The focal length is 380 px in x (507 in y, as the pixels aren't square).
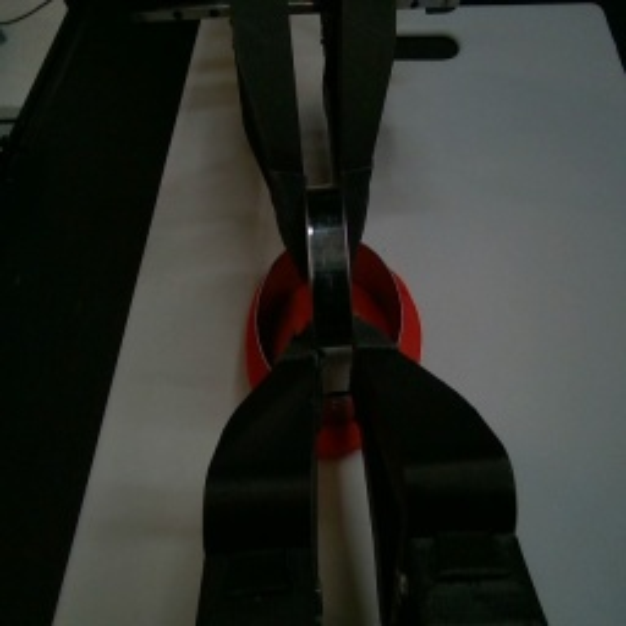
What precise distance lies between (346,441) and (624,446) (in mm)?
124

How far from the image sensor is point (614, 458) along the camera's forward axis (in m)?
0.165

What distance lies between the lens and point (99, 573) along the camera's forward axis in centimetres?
15.5

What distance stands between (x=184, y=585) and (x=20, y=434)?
95 millimetres

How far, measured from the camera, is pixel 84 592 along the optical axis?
0.501 feet

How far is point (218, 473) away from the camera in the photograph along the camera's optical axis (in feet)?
0.240

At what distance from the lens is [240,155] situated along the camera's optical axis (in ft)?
0.746

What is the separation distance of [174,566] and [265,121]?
0.138 m

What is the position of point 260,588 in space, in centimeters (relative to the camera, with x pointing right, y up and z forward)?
(-0.9, -3.6, 6.6)

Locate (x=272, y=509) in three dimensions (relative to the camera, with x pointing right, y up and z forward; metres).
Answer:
(-0.007, -0.027, 0.070)

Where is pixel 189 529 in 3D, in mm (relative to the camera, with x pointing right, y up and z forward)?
(-52, -68, 159)

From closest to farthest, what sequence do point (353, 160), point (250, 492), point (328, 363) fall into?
point (250, 492) → point (328, 363) → point (353, 160)

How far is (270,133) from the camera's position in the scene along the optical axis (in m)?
0.144

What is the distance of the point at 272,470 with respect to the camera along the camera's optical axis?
7.3 cm

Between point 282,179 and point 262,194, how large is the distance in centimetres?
7.4

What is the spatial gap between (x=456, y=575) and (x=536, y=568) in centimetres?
11.4

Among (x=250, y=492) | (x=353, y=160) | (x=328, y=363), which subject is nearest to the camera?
(x=250, y=492)

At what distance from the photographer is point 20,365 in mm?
187

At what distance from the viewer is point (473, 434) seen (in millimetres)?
79

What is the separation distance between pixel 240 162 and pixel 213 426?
0.117 m

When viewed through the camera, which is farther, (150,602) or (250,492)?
(150,602)

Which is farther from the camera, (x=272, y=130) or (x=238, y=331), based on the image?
(x=238, y=331)
